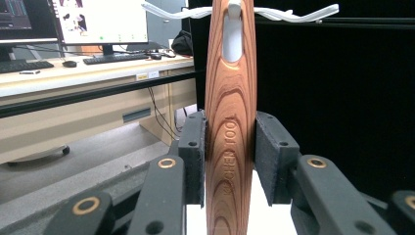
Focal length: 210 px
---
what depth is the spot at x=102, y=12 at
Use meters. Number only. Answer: 1.49
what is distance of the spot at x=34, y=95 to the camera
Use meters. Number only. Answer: 1.07
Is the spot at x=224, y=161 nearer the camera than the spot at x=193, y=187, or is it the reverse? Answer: spot at x=193, y=187
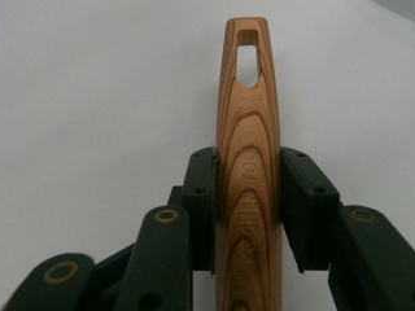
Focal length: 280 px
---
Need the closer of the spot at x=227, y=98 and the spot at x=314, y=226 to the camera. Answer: spot at x=314, y=226
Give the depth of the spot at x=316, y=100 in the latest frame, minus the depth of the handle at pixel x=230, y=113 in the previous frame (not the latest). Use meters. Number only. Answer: 0.03
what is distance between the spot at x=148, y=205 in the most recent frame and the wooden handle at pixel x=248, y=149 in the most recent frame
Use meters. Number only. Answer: 0.05
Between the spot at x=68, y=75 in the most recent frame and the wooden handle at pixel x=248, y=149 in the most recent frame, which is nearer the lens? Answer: wooden handle at pixel x=248, y=149 in the most recent frame
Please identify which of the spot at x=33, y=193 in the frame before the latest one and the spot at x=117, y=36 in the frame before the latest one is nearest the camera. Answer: spot at x=33, y=193 in the frame before the latest one
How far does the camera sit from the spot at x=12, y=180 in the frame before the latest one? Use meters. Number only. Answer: 1.45
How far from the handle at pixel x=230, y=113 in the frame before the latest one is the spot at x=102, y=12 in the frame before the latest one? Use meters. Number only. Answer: 1.75
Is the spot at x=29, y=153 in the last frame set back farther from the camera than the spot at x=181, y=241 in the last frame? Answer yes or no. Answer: Yes
